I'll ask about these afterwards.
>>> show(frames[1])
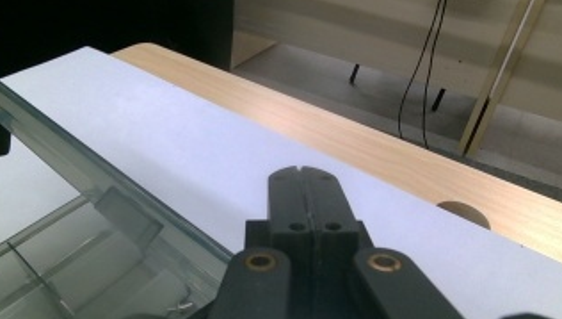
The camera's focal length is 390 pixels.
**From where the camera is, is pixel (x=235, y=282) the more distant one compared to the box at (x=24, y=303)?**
no

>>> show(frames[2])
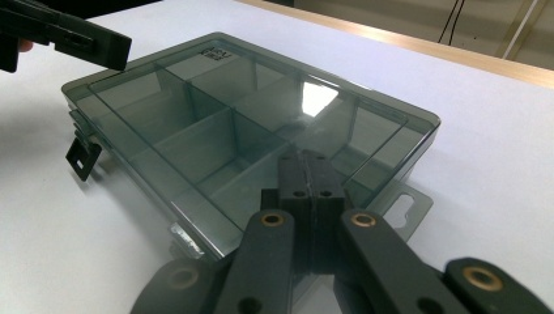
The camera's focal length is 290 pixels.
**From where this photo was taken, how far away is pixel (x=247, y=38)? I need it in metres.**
about 0.359 m

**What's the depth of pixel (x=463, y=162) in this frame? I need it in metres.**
about 0.190 m

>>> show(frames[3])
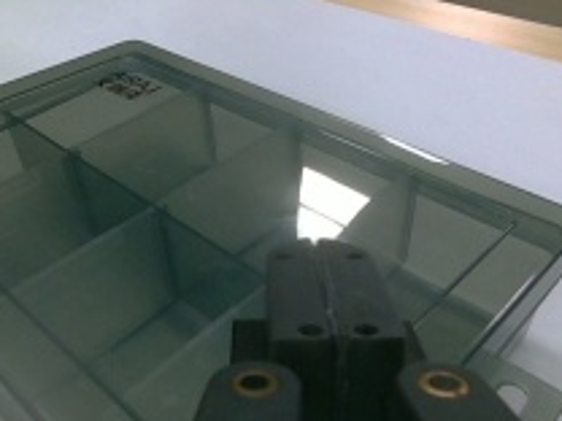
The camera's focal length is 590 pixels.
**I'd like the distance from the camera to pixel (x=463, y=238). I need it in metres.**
about 0.165 m

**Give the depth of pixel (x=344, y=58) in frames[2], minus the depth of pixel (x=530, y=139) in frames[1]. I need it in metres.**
-1.314 m

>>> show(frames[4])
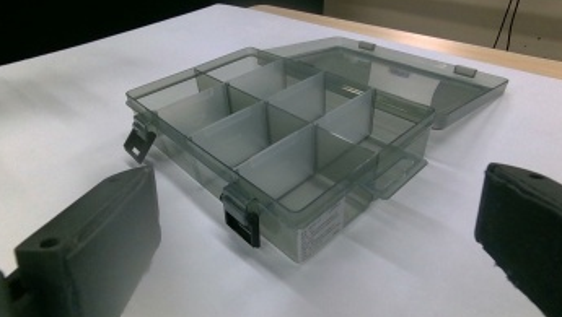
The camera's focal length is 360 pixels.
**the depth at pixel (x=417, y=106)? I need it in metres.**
about 0.232 m

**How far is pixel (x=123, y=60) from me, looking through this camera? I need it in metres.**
about 0.455 m

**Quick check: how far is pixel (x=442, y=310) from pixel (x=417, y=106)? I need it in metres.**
about 0.128 m

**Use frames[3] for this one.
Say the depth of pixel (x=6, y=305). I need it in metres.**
about 0.146 m

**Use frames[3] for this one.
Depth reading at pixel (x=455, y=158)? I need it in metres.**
about 0.261 m

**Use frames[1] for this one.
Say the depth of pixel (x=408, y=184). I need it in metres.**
about 0.387 m

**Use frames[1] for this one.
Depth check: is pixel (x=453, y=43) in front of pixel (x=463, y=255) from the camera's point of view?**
no

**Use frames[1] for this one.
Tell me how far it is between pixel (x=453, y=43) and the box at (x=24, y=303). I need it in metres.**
about 1.411 m

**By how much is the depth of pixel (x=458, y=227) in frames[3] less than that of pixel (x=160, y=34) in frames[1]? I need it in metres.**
0.923 m

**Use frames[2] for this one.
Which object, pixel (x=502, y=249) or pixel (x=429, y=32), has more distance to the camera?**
pixel (x=429, y=32)

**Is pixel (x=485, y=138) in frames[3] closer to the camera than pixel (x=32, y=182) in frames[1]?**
yes

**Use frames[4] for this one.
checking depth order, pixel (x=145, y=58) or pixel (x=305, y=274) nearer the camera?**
pixel (x=305, y=274)

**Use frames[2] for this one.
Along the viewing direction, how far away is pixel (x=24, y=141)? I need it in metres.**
about 0.214 m

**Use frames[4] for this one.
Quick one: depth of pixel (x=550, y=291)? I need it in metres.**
about 0.064 m

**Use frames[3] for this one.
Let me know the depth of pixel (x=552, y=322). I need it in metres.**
about 0.186 m

